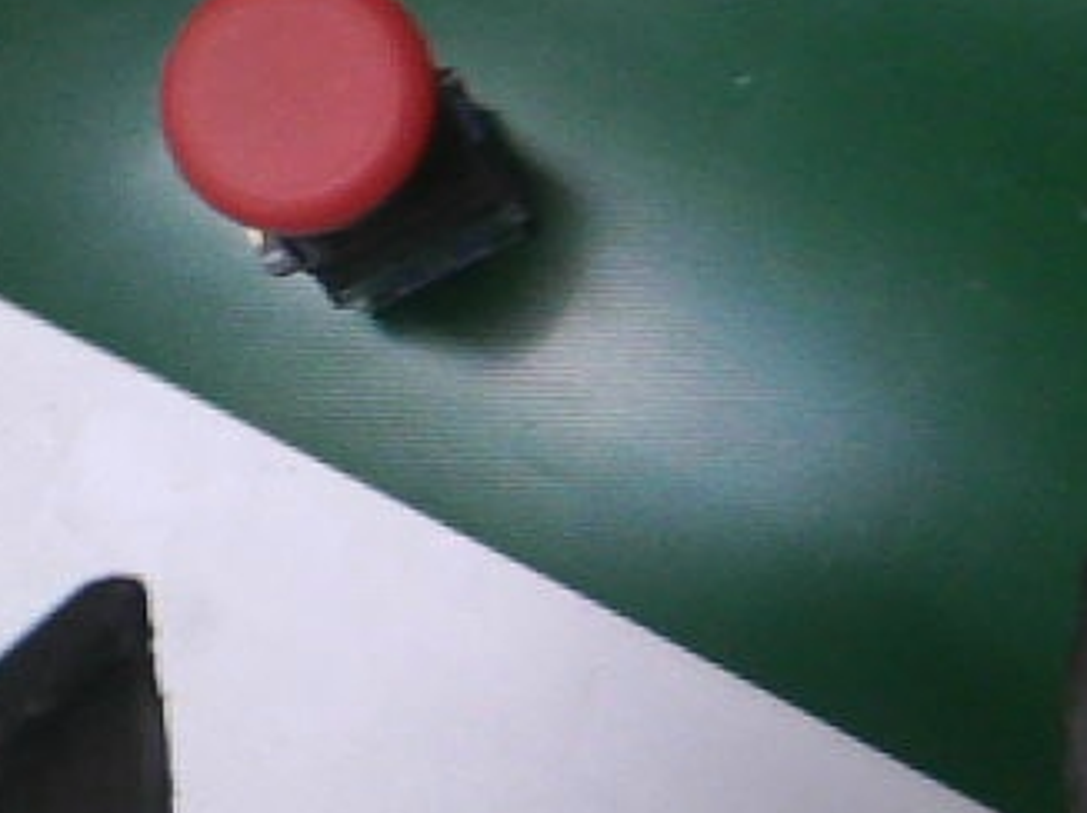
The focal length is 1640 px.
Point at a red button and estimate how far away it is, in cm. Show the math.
Pixel: (301, 81)
Opposite edges: (178, 37), (417, 156)
Span in pixels = √((417 − 178)² + (156 − 37)²) = 267 px
True span ≈ 3.5 cm
Depth = focal length × true span ÷ span in pixels = 1640 × 3.5 ÷ 267 = 21.5 cm
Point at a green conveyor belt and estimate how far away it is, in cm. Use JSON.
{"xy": [991, 238], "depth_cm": 28.1}
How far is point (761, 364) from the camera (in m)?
0.281
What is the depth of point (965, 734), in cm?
26.7
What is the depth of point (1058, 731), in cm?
26.5
